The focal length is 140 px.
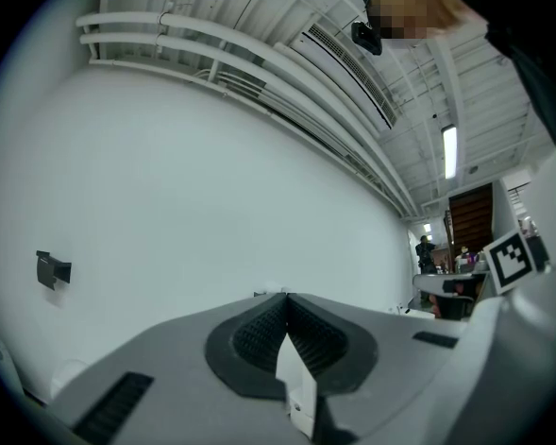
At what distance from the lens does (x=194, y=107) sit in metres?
0.801

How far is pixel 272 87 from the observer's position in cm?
89.7

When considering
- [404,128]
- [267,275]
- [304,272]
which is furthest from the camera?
[404,128]

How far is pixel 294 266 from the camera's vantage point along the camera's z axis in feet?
3.082

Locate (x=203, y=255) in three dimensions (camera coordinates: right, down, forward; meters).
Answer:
(-0.374, 0.167, 0.665)

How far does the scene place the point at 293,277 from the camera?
91.1cm

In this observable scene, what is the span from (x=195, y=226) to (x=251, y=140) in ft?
2.509

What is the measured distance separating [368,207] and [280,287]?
178.9 cm

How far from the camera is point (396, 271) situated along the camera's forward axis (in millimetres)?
2103

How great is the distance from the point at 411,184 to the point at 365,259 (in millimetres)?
1797

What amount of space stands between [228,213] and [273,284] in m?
0.499

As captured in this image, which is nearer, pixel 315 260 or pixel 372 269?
pixel 315 260

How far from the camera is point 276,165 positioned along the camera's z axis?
3.524ft

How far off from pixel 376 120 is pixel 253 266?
5.651 feet

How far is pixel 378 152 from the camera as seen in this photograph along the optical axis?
4.367 ft

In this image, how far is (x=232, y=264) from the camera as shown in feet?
2.403

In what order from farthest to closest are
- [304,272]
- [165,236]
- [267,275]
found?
[304,272] → [267,275] → [165,236]

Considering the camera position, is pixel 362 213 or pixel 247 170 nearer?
pixel 247 170

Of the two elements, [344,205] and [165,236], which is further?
[344,205]

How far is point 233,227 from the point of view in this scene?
787mm

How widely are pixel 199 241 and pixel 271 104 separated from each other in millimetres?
1264

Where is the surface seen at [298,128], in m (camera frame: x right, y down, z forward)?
(0.191, -0.885, 1.189)

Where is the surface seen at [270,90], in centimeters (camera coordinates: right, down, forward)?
(-7.2, -109.8, 92.3)
